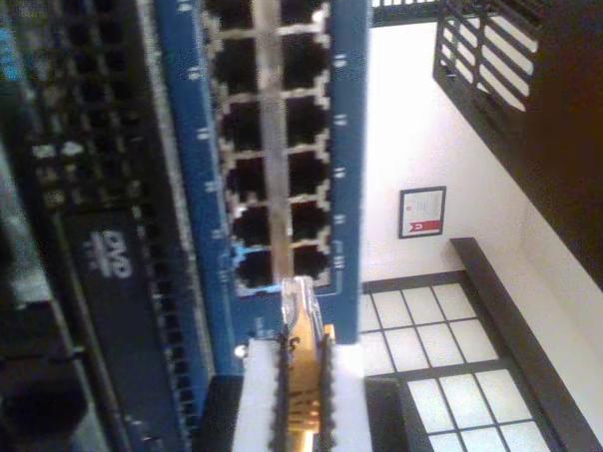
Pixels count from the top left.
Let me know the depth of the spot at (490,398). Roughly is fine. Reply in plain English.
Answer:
It's roughly 372 centimetres from the lens.
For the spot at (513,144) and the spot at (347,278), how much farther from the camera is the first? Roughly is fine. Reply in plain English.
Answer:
About 26 centimetres.
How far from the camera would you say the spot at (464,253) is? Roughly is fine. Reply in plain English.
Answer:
The spot at (464,253) sits about 495 centimetres away.
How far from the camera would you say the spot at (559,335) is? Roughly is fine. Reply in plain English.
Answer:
416 centimetres.
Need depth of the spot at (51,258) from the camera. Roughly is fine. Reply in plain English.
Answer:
It's about 14 centimetres away.
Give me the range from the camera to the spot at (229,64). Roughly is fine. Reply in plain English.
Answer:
Approximately 13 centimetres.
